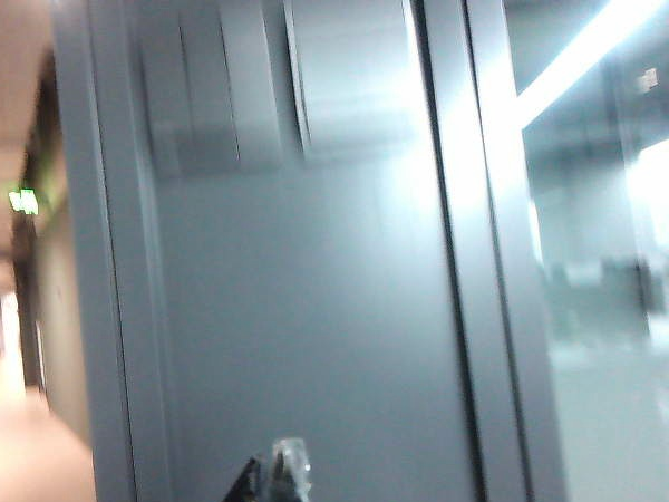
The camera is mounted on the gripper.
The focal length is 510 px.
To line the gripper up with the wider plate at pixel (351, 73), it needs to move 2.6 cm to the right.
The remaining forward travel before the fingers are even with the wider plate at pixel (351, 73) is 31.7 cm.
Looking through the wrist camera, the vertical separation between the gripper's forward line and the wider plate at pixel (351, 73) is 1.0 cm up.
